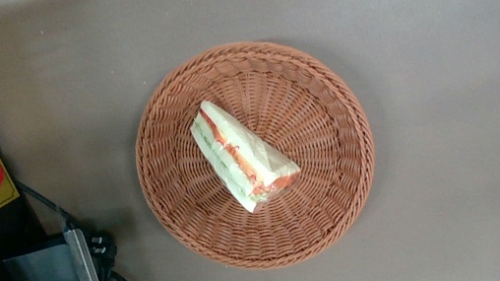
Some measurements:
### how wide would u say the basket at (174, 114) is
29.3 centimetres

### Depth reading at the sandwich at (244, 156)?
44.0 centimetres

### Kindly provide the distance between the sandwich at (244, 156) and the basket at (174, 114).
11.1 centimetres

